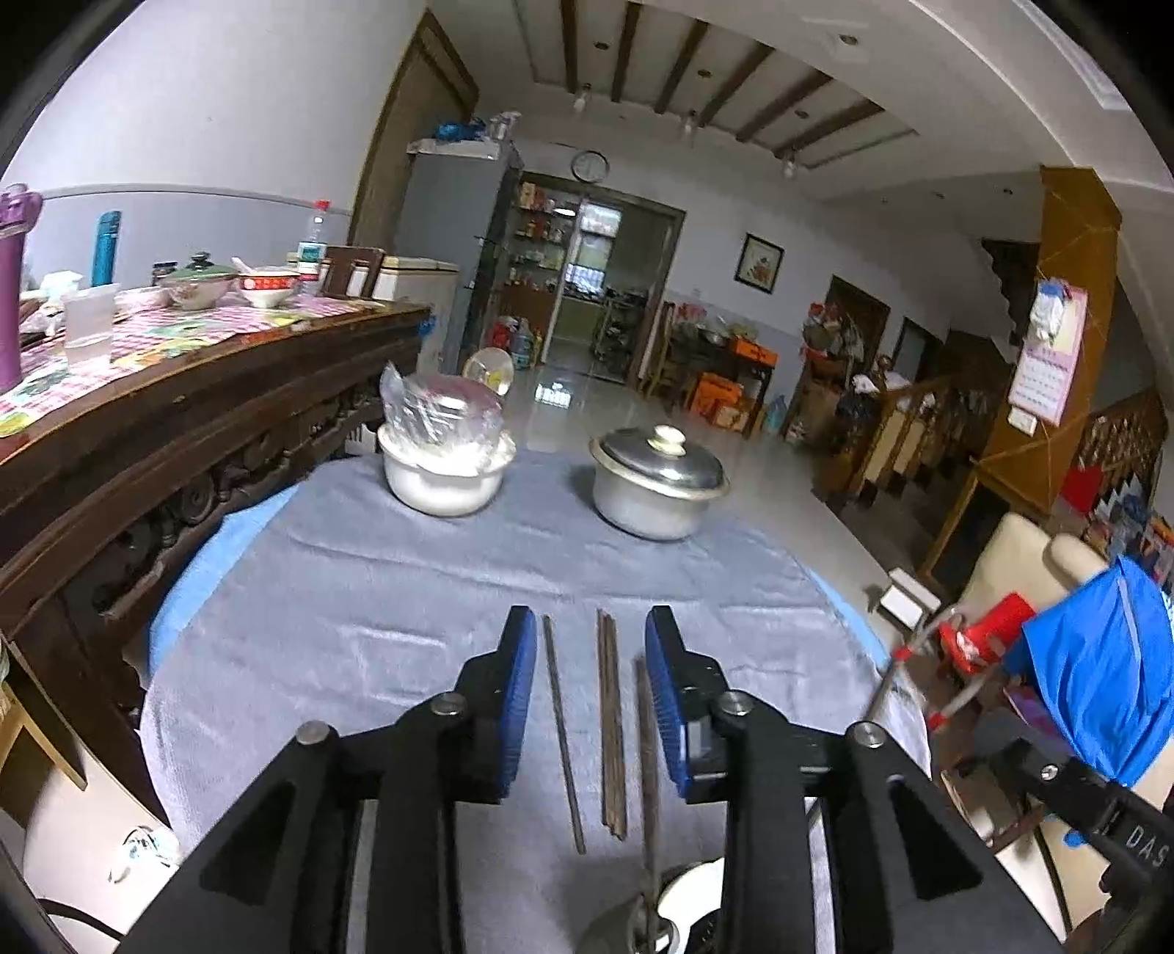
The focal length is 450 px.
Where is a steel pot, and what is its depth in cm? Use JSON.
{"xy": [658, 481], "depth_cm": 58.6}
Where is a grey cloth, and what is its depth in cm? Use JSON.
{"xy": [352, 610], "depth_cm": 36.9}
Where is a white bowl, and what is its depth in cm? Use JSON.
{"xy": [438, 494], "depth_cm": 52.2}
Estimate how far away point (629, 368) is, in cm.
471.2
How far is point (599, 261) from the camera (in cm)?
439.5
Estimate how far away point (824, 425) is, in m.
4.354
